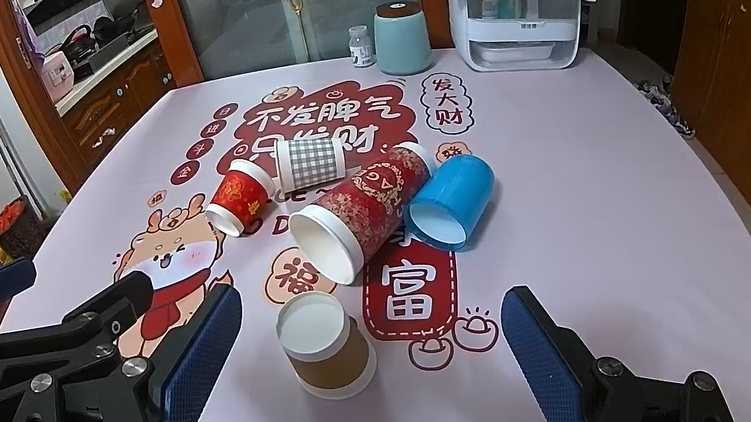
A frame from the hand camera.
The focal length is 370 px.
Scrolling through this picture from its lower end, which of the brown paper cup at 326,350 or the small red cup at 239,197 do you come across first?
the brown paper cup

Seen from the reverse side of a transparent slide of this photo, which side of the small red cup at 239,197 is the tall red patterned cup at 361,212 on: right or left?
left

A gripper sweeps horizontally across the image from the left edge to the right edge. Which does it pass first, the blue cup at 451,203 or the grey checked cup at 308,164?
the grey checked cup

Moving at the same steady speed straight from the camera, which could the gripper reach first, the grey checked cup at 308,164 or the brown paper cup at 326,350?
the brown paper cup

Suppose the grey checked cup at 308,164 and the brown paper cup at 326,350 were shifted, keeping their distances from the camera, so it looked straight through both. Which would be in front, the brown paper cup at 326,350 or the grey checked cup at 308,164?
the brown paper cup

